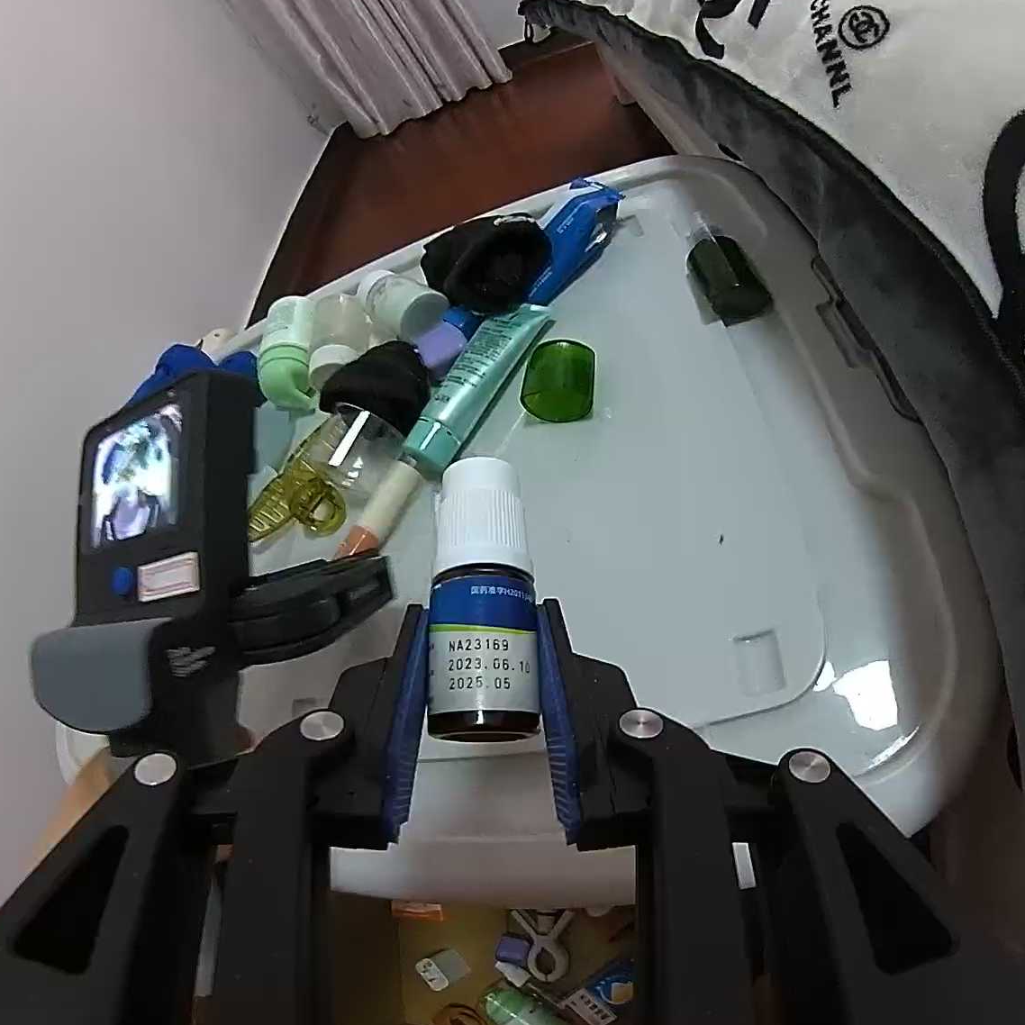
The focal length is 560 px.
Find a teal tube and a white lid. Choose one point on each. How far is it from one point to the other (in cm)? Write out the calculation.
Teal tube: pixel (502, 340), depth ≈ 31.0 cm
White lid: pixel (481, 511), depth ≈ 12.5 cm
Difference in the image plane ≈ 9.0 cm
Depth difference = 31.0 − 12.5 = 18.5 cm
Straight-line distance = √(difference in the image plane² + depth difference²) = √(9.0² + 18.5²) = 20.6 cm
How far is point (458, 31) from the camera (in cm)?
131.6
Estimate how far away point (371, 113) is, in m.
1.55
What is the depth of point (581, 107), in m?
1.21
